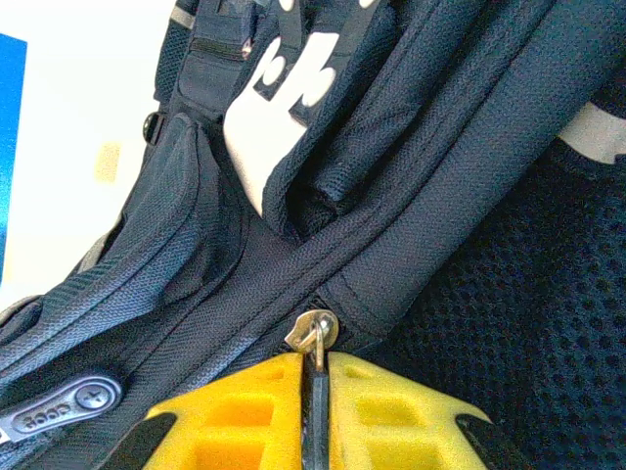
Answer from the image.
Please identify which of the point at <201, 84> and the point at <377, 320> is nearest the camera.
=> The point at <377, 320>.
Give me the depth of the point at <401, 100>. Answer in cm.
=> 9.7 cm.
Estimate the distance that separates the point at <377, 320> and the point at <368, 263>. Answer in cm.
=> 1.4 cm.
